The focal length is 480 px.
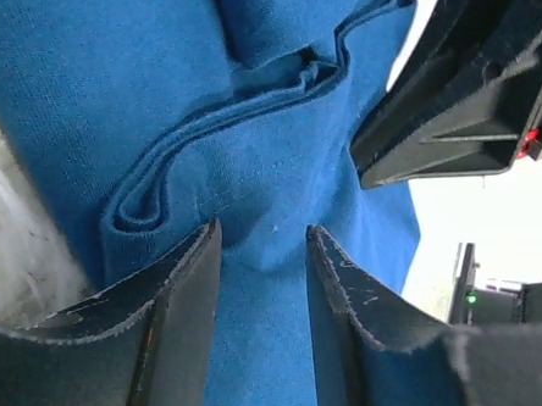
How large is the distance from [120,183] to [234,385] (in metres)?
0.080

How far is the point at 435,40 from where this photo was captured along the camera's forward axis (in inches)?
8.69

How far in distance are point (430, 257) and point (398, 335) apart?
1.385 feet

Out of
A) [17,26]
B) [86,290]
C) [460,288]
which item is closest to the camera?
[17,26]

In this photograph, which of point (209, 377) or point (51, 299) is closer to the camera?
point (51, 299)

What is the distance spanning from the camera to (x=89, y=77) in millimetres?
108

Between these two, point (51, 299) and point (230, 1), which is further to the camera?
point (230, 1)

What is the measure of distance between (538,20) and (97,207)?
6.93 inches

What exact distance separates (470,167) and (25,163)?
0.207 m

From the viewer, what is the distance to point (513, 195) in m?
0.829

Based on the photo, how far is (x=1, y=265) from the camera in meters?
0.100

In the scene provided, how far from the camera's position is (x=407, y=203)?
0.299 m

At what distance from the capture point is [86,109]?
0.109 m

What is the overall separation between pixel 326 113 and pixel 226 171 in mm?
54

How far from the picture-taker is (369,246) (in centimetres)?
26.2

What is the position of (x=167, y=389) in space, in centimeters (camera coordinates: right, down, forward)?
(-2.0, 3.6, 9.4)

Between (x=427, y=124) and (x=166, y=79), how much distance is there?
0.133m

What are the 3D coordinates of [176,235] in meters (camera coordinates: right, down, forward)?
(-0.026, 0.009, 0.131)

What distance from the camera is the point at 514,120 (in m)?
0.221

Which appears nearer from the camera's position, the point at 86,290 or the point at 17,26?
the point at 17,26

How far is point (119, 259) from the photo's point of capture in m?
0.118

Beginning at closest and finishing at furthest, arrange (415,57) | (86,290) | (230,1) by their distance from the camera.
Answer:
(86,290), (230,1), (415,57)

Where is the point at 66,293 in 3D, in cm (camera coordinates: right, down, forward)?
(-4.8, 2.1, 11.4)
